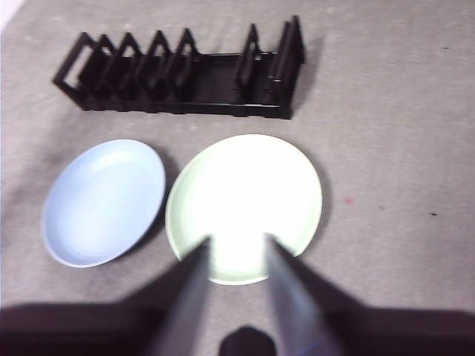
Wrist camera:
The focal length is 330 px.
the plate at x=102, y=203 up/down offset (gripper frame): Down: 15 cm
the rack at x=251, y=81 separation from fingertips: 42 cm
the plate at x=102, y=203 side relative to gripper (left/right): Left
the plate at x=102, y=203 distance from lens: 51 cm
